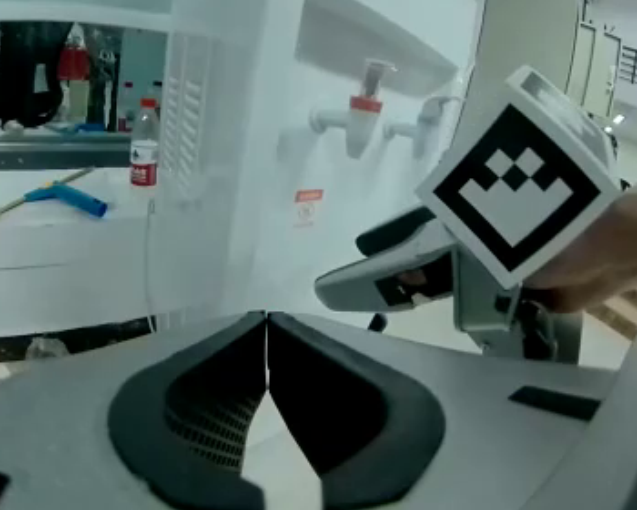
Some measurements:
[INFO] the surface at (364,217) range from camera: 35.3 cm.
[INFO] viewer distance to the surface at (226,230): 19.6 cm.
[INFO] the surface at (257,19) camera depth: 11.6 cm.
[INFO] depth to the surface at (394,75): 24.4 cm.
[INFO] measured depth of the surface at (201,168): 21.6 cm.
[INFO] the surface at (95,244) camera distance: 42.8 cm.
[INFO] the surface at (368,30) distance from viewpoint: 17.3 cm.
